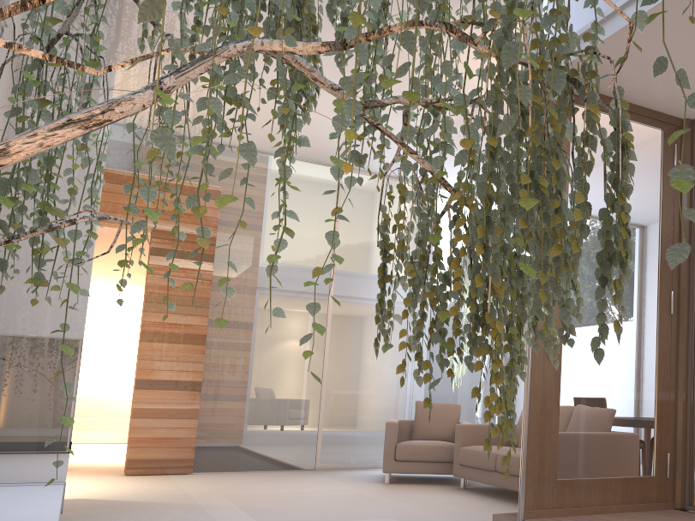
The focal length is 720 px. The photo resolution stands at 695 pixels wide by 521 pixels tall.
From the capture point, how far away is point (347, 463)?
339 cm

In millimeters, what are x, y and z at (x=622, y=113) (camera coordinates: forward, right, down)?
(1091, 422, -235)

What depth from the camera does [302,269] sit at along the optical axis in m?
3.47

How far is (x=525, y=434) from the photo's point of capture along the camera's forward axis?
3689mm

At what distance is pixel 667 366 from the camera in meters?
4.06

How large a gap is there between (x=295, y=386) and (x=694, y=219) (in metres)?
2.74

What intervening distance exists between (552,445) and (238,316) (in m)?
1.78

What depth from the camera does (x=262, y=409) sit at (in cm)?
332

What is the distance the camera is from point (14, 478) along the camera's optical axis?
9.89 feet

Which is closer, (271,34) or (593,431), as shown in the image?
(271,34)

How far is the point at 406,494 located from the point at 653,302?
1895mm

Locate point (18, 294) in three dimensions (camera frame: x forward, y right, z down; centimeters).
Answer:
(312, -122, 14)

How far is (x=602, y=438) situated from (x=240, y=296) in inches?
83.7

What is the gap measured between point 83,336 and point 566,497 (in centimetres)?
248

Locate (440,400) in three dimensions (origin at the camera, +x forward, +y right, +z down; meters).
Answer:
(3.58, 0.46, 0.70)

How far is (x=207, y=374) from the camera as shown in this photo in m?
3.28

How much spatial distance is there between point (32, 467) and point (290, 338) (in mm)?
1077

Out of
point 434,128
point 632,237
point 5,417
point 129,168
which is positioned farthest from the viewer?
point 632,237

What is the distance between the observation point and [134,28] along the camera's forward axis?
3416mm

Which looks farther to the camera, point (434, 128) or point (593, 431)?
point (593, 431)

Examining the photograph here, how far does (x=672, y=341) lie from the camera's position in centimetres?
410

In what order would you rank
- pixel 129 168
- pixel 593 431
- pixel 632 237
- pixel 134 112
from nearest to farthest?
1. pixel 134 112
2. pixel 129 168
3. pixel 593 431
4. pixel 632 237

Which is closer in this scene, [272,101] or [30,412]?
[30,412]
